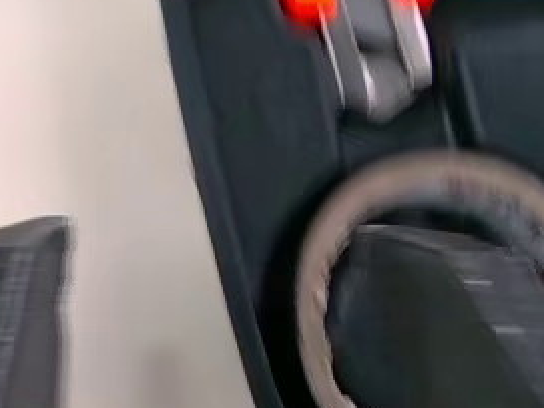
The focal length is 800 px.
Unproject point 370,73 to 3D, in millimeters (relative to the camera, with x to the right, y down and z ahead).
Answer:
(17, -24, 149)

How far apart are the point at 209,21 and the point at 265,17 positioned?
10 mm

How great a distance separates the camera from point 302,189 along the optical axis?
0.137 m

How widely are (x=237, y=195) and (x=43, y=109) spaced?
5.4 cm

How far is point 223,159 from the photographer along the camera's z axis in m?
0.136

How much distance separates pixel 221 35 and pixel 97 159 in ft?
0.123

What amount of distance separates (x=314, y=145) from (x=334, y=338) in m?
0.034

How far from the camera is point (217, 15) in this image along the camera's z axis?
14.5 cm

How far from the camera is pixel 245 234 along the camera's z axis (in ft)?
0.436

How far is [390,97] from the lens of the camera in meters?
0.148

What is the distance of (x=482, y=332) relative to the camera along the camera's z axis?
81 millimetres

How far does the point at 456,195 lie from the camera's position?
0.456 feet

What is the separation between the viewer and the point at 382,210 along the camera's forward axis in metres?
0.136

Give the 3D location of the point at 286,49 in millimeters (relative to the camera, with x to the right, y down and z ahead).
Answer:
(2, -28, 145)

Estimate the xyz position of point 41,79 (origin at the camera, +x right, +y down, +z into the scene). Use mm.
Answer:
(-49, -27, 165)

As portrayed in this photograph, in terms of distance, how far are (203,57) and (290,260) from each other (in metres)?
0.039

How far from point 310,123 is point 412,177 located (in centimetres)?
2.0

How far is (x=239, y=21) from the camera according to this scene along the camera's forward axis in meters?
0.145
